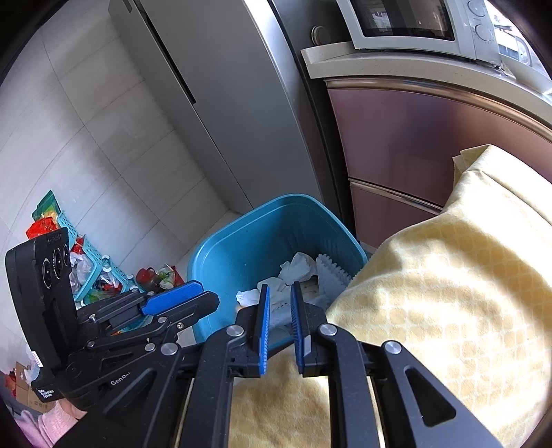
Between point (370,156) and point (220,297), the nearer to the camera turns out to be point (220,297).
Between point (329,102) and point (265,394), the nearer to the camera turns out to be point (265,394).
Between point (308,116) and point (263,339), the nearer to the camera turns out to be point (263,339).
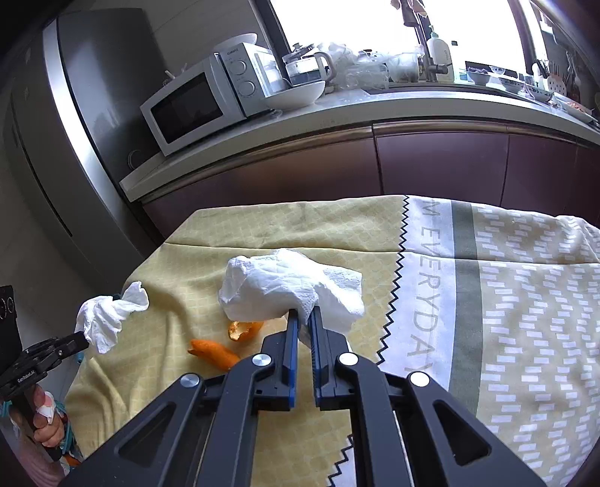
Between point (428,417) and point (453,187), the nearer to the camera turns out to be point (428,417).
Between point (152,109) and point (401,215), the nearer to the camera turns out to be point (401,215).
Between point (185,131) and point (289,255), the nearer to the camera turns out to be point (289,255).
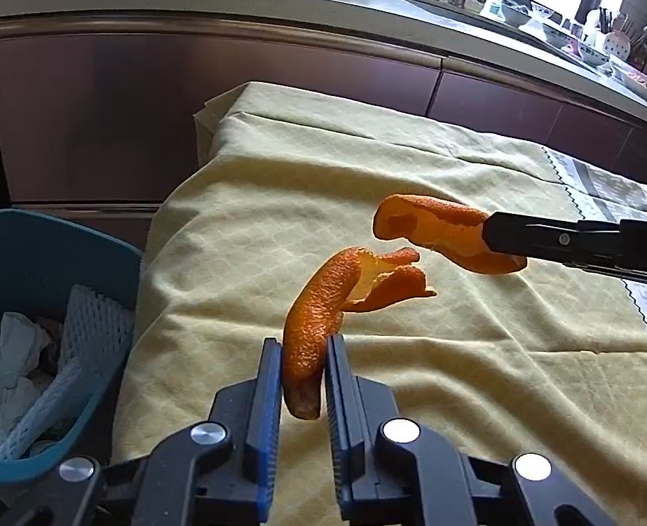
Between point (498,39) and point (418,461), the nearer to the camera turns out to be point (418,461).
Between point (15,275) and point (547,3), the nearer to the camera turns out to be point (15,275).
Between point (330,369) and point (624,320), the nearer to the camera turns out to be point (330,369).
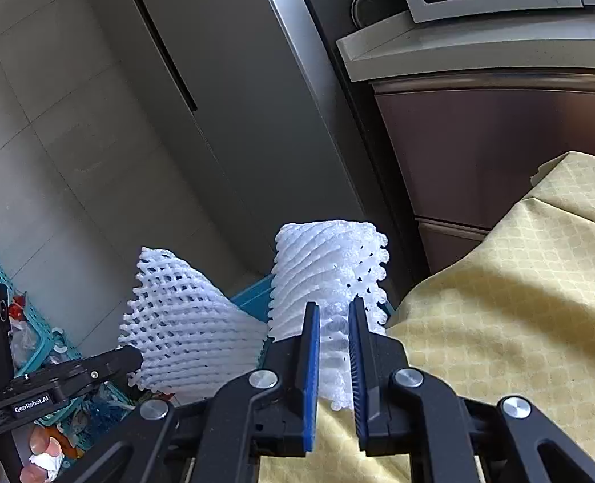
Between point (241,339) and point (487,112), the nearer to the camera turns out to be point (241,339).
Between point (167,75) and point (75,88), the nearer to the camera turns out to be point (167,75).
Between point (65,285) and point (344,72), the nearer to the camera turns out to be point (344,72).
